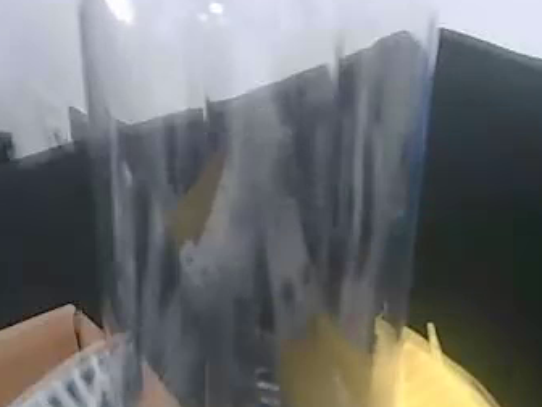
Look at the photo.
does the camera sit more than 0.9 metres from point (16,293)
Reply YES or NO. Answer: NO.
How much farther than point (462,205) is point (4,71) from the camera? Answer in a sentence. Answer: Depth-wise, point (4,71) exceeds point (462,205) by 1.292 metres.
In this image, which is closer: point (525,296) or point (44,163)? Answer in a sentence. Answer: Weighing point (525,296) against point (44,163) for camera distance, the nearer is point (525,296).
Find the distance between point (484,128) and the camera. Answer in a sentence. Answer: The camera sees point (484,128) at a depth of 0.628 metres.
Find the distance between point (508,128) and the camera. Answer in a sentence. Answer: From the viewpoint of this photo, point (508,128) is 0.629 metres away.
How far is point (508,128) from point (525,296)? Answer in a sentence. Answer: distance from point (508,128) to point (525,296) is roughly 0.264 metres
